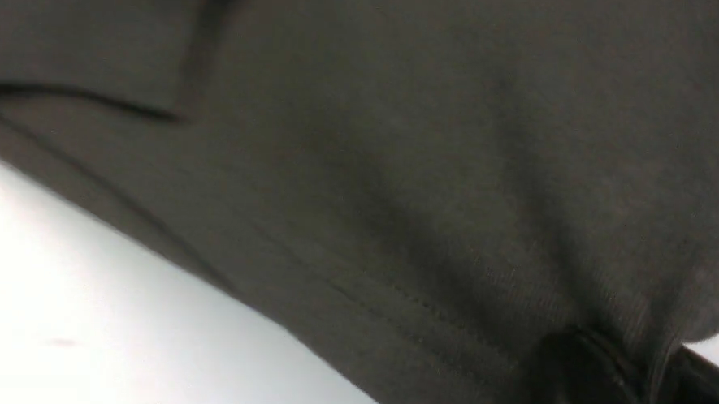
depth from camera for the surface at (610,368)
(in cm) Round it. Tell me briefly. 10 centimetres, roughly.
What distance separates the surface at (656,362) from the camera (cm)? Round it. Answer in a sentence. It's about 11 centimetres away.
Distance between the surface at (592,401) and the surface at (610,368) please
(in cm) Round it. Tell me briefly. Approximately 1 centimetre.
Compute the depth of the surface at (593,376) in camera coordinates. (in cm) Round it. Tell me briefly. Close to 10 centimetres.
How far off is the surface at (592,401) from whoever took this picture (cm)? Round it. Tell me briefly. Around 10 centimetres.
